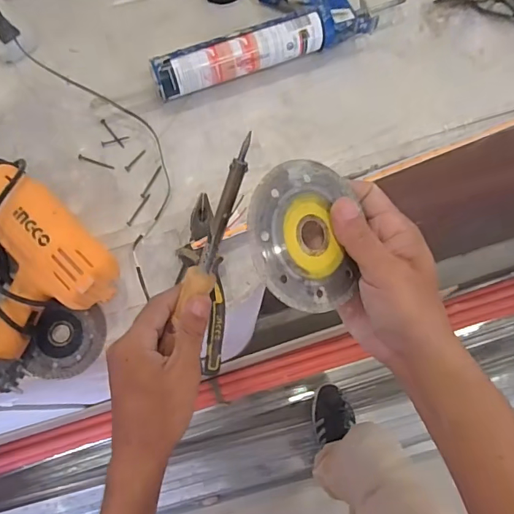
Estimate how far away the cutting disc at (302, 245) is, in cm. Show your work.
Opposite edges: (304, 159), (305, 312)
Actual size: about 9.9 cm
Size in pixels = sqrt((305 - 304)^2 + (312 - 159)^2) = 153 px
Focal length: about 450 px
Distance from the camera = focal length * actual size / size in pixels = 450 * 9.9 / 153 = 29.1 cm
